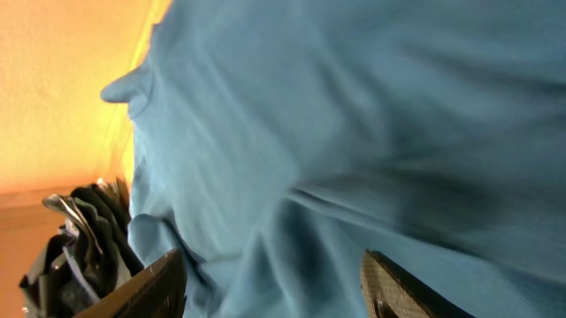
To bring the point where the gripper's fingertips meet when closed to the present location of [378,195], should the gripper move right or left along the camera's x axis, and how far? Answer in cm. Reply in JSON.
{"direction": "right", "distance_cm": 5.3}

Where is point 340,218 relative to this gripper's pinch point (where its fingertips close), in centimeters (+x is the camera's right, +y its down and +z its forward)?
(3.6, 0.0, 7.2)

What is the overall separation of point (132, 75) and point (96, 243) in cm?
31.4

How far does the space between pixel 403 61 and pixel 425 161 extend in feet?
0.16

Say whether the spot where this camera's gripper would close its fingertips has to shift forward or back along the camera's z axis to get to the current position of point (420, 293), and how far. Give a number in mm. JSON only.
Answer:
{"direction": "back", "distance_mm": 30}

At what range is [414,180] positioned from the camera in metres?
0.14

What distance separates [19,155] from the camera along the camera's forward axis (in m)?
0.66

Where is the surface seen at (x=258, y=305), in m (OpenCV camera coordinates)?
(-0.017, 0.119, 0.230)

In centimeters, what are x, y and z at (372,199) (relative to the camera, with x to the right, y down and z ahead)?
(5.0, 2.2, 15.5)

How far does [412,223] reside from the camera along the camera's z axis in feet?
0.46

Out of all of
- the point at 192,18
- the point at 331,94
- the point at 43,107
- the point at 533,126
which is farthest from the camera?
the point at 43,107

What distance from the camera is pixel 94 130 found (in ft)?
2.17

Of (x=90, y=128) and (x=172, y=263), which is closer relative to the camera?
(x=172, y=263)

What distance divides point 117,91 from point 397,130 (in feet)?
1.47

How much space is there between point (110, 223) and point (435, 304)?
60.8 cm

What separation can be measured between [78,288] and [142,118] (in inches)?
13.58

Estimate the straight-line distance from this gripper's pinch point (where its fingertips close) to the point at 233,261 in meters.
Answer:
0.20

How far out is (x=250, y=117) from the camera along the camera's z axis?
23.8 cm

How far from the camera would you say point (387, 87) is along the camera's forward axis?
0.479 feet

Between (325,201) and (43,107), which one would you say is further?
(43,107)

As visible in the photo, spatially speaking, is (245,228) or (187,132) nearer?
(245,228)

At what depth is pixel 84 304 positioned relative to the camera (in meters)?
0.53

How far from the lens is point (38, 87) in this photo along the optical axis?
0.47 meters

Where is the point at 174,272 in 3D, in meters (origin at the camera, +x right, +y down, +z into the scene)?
(-0.031, 0.033, 0.083)

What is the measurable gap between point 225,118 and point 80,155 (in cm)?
68.4

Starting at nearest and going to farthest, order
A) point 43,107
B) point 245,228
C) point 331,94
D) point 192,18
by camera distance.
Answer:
point 331,94 → point 245,228 → point 192,18 → point 43,107

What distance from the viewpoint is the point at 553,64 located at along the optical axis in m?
0.10
